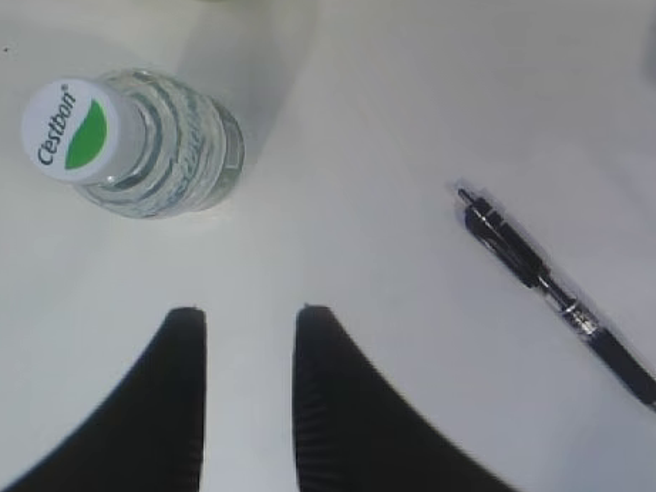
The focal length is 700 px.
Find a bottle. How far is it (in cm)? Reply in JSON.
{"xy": [147, 147], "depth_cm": 22.3}
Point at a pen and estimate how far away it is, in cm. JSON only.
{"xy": [485, 222], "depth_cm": 34.8}
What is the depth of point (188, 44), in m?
0.383
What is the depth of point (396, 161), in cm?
36.3
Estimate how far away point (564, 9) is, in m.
0.349
